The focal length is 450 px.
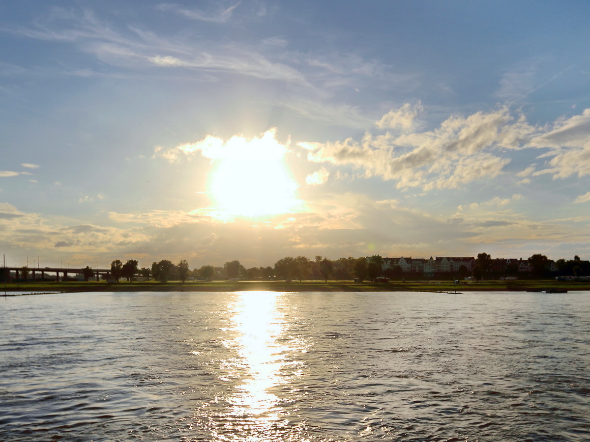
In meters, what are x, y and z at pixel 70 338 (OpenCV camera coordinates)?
(-23.29, 12.17, 46.81)

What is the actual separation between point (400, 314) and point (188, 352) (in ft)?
142

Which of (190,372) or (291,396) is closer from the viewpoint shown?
(291,396)

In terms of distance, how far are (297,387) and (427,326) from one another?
113ft

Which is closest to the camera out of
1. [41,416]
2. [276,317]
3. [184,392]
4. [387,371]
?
[41,416]

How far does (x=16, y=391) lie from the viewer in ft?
82.1

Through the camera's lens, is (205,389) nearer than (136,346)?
Yes

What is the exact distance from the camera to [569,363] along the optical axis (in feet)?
106

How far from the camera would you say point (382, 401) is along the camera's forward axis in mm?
22547

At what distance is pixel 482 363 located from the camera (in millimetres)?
32188

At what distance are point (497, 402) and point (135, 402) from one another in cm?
1807

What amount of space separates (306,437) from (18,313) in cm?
7993

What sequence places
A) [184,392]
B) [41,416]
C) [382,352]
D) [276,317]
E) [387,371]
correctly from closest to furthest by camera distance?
[41,416] → [184,392] → [387,371] → [382,352] → [276,317]

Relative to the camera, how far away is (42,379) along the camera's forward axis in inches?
1085

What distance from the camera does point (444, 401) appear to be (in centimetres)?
2250

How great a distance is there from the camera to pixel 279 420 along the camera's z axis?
1977 centimetres

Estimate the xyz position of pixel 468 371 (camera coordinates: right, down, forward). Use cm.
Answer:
(1133, 986, 2950)

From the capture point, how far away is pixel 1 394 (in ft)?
79.7

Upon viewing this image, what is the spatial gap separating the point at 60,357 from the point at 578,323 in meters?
60.0

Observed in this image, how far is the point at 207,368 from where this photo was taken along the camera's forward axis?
31062 millimetres

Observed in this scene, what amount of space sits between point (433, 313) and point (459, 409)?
185 feet

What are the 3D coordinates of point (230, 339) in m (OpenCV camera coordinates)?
(-6.61, 12.09, 46.12)

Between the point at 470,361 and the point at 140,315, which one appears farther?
the point at 140,315
